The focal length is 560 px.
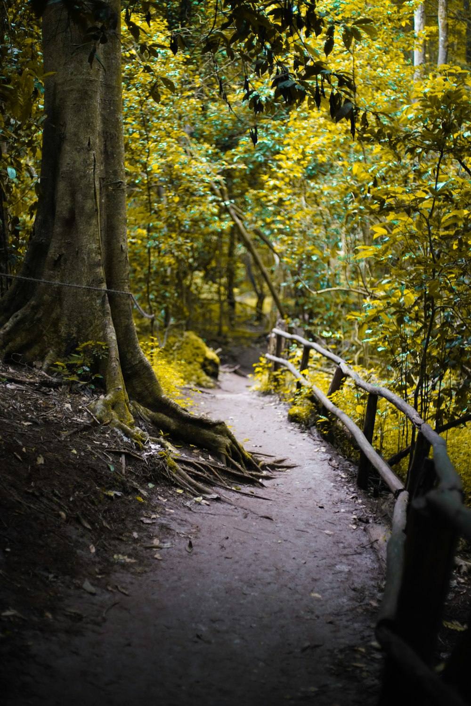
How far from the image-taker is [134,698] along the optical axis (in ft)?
7.57

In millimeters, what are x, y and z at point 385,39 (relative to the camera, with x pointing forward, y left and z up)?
(11508, -3099, 6471)

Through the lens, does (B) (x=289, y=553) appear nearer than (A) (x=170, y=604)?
No

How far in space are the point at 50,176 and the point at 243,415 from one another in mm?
5056

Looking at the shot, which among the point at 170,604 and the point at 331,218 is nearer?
the point at 170,604

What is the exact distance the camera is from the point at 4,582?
2771 millimetres

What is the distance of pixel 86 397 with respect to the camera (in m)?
4.93

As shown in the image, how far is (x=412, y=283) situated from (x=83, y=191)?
10.3ft

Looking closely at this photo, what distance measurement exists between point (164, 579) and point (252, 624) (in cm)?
63

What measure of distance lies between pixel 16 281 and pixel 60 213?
2.59 feet

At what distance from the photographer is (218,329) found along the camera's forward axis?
18.9 meters

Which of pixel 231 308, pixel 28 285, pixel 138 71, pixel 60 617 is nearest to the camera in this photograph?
pixel 60 617

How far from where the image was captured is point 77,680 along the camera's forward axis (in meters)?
2.32

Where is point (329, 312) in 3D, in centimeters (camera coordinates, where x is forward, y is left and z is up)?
(1272, -216, 94)

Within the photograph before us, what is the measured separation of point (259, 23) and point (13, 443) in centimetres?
342

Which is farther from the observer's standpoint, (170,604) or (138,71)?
(138,71)

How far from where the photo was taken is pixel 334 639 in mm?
3031

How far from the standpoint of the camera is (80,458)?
4102mm

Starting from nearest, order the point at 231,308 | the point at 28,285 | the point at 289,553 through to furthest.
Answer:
1. the point at 289,553
2. the point at 28,285
3. the point at 231,308

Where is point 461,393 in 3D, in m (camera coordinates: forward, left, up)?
(4.91, -1.99, -0.35)

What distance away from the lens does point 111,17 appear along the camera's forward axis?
123 inches

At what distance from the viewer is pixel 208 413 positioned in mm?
8641

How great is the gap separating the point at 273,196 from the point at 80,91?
22.7ft
